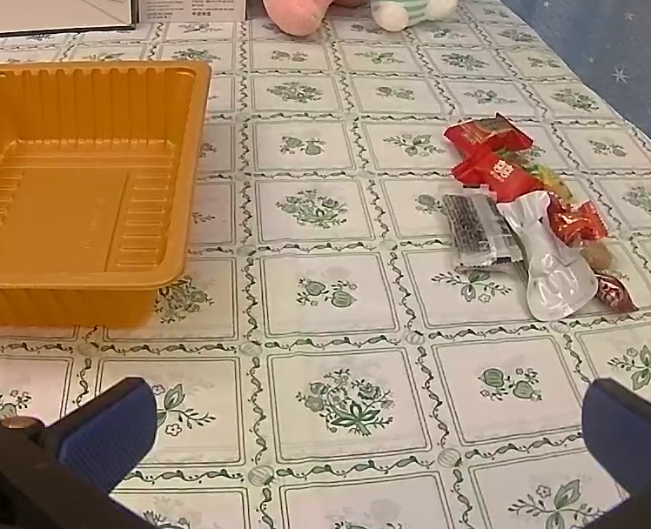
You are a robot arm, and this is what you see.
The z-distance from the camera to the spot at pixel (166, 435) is thirty-four centimetres.
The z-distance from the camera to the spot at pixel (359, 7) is eighty-two centimetres.
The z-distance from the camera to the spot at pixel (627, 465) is eleven centimetres.
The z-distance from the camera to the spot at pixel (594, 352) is forty centimetres.
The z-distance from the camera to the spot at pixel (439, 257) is forty-seven centimetres.
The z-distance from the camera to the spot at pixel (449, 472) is thirty-four centimetres.
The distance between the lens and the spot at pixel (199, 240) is forty-six centimetres.
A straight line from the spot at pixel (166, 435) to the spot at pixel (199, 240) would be sixteen centimetres long.
